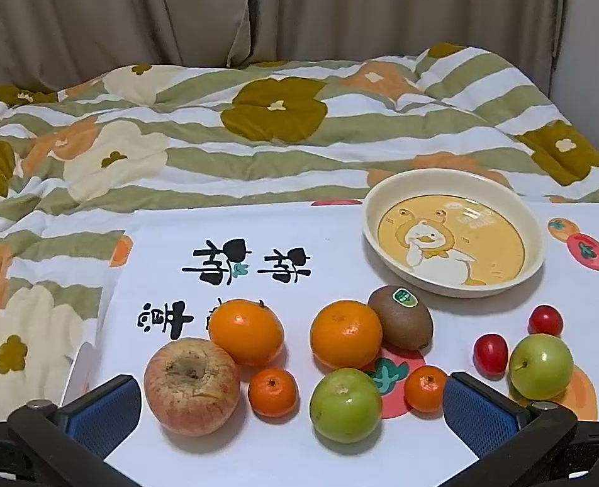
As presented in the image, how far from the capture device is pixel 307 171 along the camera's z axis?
0.94 meters

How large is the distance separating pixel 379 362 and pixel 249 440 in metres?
0.13

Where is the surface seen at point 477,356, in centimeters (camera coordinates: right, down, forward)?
(15.0, 9.3, 36.6)

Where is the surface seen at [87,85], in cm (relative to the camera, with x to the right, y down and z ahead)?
(-70.5, -53.6, 139.8)

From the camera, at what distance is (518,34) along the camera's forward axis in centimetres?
139.4

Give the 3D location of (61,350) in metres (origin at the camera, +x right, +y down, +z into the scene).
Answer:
(-0.370, 0.162, 0.650)

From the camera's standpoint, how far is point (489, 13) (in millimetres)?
1365

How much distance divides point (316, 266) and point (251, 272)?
65mm

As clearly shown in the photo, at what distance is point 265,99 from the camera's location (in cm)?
114.1

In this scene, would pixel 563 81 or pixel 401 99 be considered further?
pixel 563 81

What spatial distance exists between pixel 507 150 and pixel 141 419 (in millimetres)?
890

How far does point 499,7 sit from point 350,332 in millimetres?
1458

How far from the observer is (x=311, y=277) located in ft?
1.53

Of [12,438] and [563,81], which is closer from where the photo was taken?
[12,438]

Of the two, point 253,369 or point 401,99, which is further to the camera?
point 401,99

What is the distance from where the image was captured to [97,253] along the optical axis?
31.69 inches

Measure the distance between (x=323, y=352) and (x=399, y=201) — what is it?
0.24 m

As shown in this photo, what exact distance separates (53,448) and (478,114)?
1252mm

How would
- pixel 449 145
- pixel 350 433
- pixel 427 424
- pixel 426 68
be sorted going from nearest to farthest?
1. pixel 350 433
2. pixel 427 424
3. pixel 449 145
4. pixel 426 68

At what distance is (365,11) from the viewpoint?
4.485 ft

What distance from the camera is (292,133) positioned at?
104.8cm

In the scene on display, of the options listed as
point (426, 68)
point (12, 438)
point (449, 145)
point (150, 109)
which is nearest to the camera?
point (12, 438)

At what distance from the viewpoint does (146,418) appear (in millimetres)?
349
